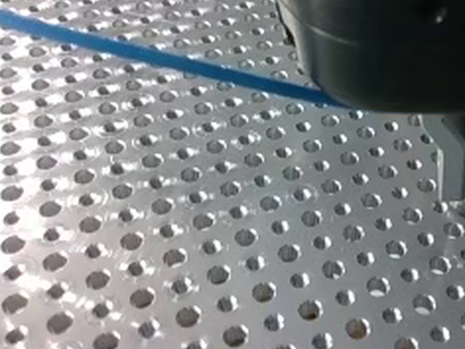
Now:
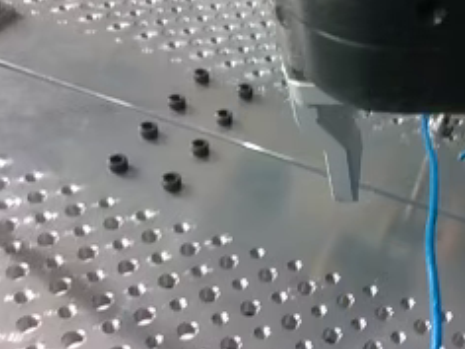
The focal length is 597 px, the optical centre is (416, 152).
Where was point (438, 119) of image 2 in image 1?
out of view
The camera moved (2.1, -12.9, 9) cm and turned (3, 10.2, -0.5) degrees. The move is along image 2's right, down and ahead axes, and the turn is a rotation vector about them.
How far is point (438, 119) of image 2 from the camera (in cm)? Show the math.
Same point in image 1: out of view, so can't triangulate
Estimated depth ≈ 41.9 cm
